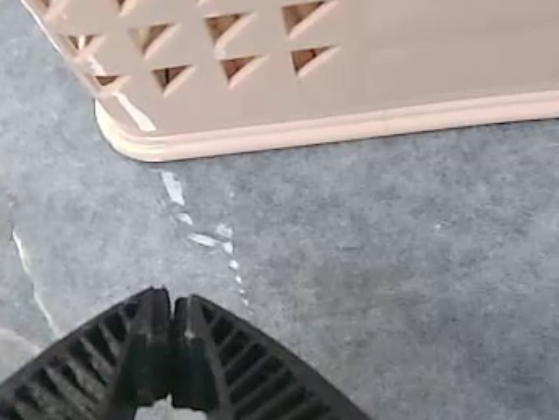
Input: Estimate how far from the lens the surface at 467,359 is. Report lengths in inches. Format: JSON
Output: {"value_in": 6.5}
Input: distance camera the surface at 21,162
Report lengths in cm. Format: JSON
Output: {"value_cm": 20.2}
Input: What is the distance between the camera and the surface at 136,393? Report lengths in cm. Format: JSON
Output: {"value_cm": 11.6}
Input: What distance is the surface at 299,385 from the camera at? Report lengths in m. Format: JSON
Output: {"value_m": 0.103}
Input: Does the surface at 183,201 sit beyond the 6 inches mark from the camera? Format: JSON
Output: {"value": true}
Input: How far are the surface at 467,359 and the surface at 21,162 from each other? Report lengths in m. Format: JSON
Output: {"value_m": 0.129}
